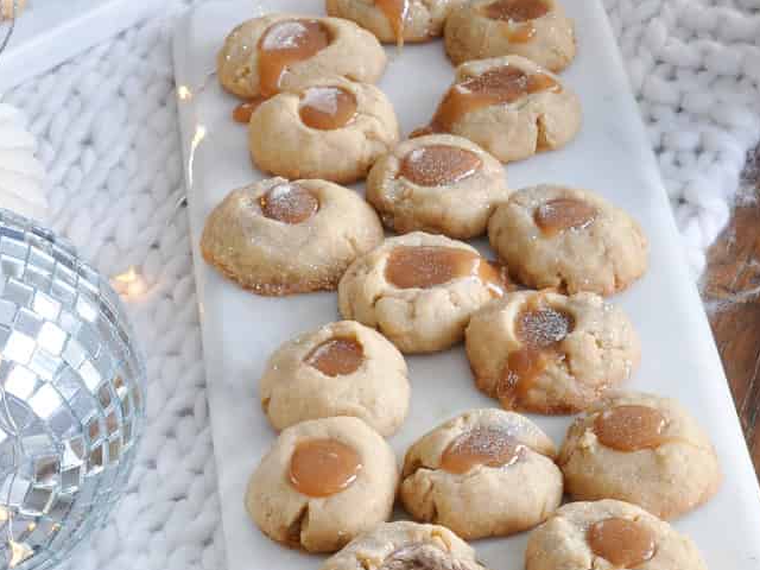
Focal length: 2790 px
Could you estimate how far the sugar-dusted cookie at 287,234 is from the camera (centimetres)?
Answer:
92.1 centimetres.
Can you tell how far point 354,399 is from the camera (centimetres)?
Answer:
86.1 centimetres.
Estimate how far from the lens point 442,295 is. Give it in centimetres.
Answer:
89.7 centimetres.
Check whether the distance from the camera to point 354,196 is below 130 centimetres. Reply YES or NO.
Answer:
YES.
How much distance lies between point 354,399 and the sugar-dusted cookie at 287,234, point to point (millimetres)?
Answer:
84 millimetres.
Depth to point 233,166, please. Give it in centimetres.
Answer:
97.7 centimetres.
